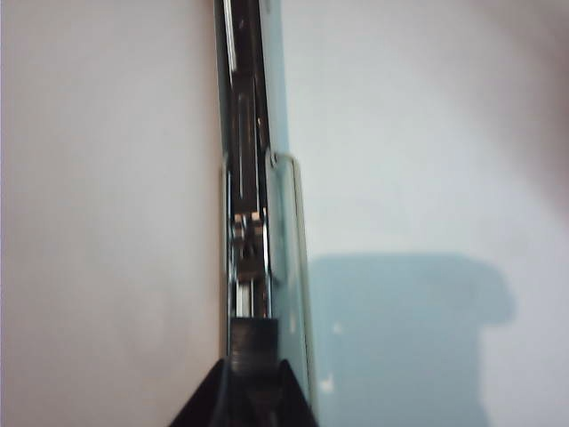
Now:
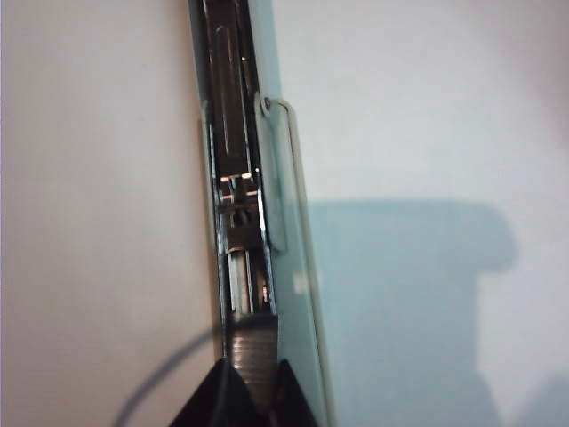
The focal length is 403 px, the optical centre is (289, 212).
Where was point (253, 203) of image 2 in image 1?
[260, 237]
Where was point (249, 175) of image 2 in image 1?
[257, 215]
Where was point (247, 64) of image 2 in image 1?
[259, 126]
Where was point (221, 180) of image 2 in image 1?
[235, 218]
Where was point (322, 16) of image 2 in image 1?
[320, 87]
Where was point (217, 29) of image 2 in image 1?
[239, 98]
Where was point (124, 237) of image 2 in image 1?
[150, 270]
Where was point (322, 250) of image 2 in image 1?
[322, 280]
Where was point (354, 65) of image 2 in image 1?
[347, 126]
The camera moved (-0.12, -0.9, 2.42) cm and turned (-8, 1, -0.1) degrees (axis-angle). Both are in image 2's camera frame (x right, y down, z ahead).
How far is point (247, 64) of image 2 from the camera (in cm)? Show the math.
Match in image 1: (259, 126)
Lens distortion: small
Without the rotation = (259, 126) rotated by (8, -1, 0.1) degrees = (251, 65)
Parallax in x = 251 - 247 = 4 px, too small to triangulate
Estimated depth ~ 13.0 cm
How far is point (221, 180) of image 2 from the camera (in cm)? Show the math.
Match in image 1: (235, 218)
Lens distortion: small
Without the rotation = (235, 218) rotated by (8, -1, 0.1) degrees = (227, 161)
Parallax in y = 161 - 180 = -19 px
Pixels from centre = 161 - 212 = -51 px
Depth = (focal length * move down - pixels from centre * move ahead) / parallax = (403 * (-0.9) - (-51) * 2.42) / (-19) = (-362.7 - (-123.42)) / (-19) = -239.28 / (-19) = 12.6 cm
